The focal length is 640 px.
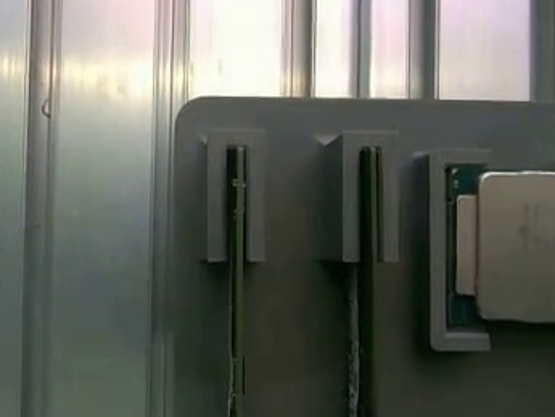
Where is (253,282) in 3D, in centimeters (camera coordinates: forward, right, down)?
(18.9, -0.7, 2.2)

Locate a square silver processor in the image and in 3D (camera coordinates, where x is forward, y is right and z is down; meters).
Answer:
(539, 248), at (0.189, 0.074, 0.012)

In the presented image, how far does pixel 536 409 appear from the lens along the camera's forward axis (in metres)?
0.199

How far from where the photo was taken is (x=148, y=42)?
0.649 ft

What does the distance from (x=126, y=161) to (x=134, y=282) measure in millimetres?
38

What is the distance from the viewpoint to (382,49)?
0.209 m

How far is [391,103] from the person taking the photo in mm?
201

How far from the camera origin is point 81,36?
0.195 m

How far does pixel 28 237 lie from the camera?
189 mm

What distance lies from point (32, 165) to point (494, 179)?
0.137m

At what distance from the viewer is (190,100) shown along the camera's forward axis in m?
0.193

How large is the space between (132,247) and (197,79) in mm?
56

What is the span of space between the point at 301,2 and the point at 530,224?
9.8cm

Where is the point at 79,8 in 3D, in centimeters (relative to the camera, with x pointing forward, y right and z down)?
(19.5, -6.2, -6.3)

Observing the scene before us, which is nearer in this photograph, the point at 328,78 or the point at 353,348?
the point at 353,348

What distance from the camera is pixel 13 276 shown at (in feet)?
0.614
